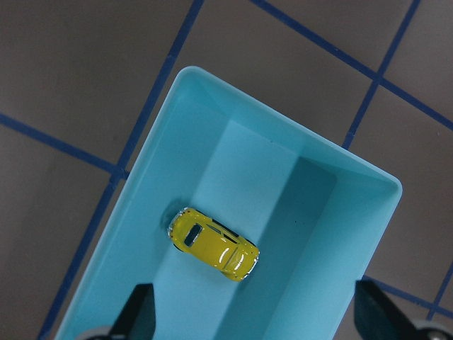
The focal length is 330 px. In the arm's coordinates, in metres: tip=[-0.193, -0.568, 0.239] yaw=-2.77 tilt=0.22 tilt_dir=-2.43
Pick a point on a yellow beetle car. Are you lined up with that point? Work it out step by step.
Yellow beetle car: at (195, 234)
Going straight down, the gripper lands at: (201, 220)
Gap right in the image ≈ -0.008 m
Gap up in the image ≈ -0.014 m
Image right, in the arm's axes = (cos(yaw), sin(yaw)) = (cos(-2.77), sin(-2.77)) = (-0.932, -0.363)
Image up, in the arm's axes = (-sin(yaw), cos(yaw)) = (0.363, -0.932)
Move = gap right × image right + gap up × image up = -0.008 × (-0.932, -0.363) + (-0.014) × (0.363, -0.932) = (0.002, 0.016) m
Goal = tip + move = (-0.193, -0.568) + (0.002, 0.016) = (-0.191, -0.552) m
Distance to move = √(0.002² + 0.016²) = 0.016 m
Lined up (within 0.02 m)? 0.016 < 0.02, so yes
